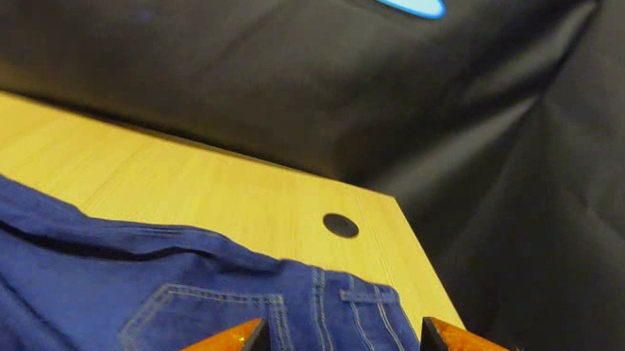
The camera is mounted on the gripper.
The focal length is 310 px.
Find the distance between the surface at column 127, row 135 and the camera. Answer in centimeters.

42.8 cm or so.

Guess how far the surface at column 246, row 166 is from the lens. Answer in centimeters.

About 49.6 cm from the camera.

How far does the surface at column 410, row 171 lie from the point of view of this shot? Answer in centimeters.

Estimated at 59.0 cm.

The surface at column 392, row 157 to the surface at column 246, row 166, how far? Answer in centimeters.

It's about 26.8 cm.

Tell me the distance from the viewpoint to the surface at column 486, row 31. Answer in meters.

About 0.401 m.

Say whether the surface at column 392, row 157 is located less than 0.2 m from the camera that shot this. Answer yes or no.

no

